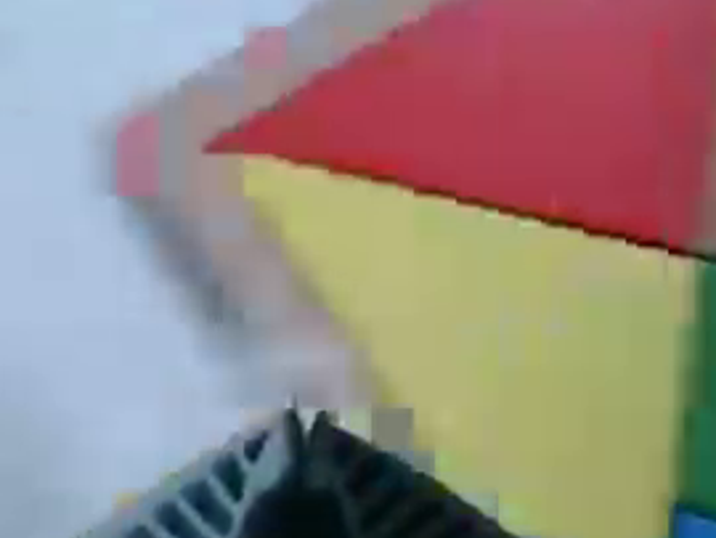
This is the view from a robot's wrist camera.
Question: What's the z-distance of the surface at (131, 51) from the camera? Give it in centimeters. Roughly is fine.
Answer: The surface at (131, 51) is at a depth of 17 cm.

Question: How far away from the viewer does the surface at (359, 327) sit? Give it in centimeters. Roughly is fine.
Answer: Seen from the camera, the surface at (359, 327) lies at a depth of 16 cm.

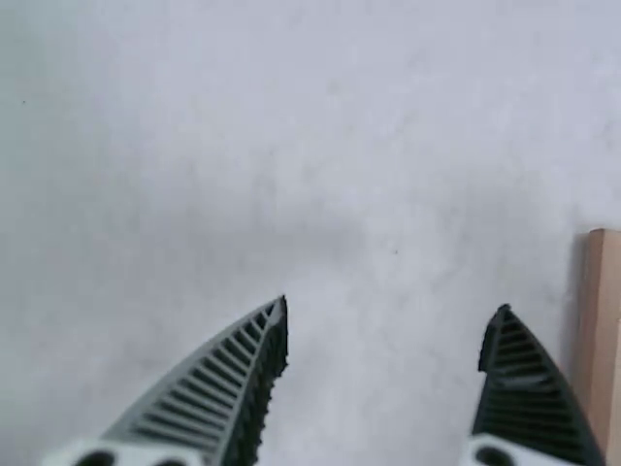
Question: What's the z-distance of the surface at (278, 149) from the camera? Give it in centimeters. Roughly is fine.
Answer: The surface at (278, 149) is at a depth of 16 cm.

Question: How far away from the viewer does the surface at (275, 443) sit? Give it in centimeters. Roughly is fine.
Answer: Seen from the camera, the surface at (275, 443) lies at a depth of 15 cm.

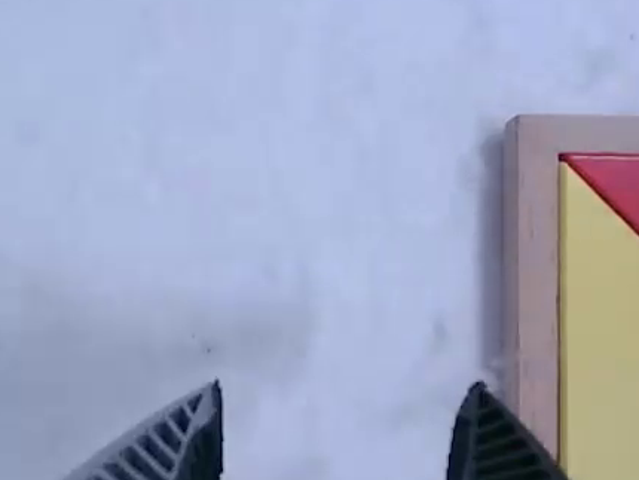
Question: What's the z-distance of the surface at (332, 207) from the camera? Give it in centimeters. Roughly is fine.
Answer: The surface at (332, 207) is at a depth of 16 cm.

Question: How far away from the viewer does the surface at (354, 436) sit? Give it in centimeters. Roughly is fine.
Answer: Seen from the camera, the surface at (354, 436) lies at a depth of 16 cm.

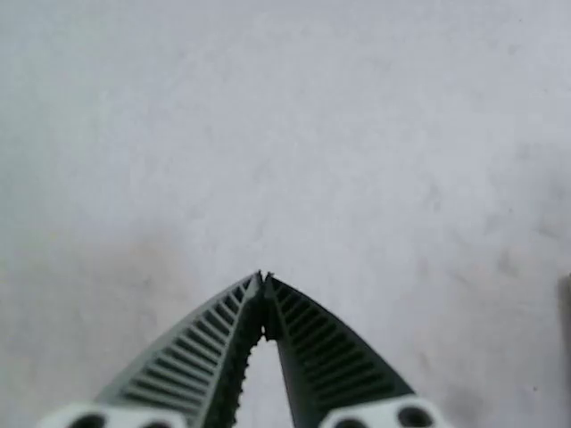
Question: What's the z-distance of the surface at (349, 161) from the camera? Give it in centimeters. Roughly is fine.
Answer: The surface at (349, 161) is at a depth of 19 cm.

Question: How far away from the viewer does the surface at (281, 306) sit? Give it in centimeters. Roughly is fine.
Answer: Seen from the camera, the surface at (281, 306) lies at a depth of 11 cm.

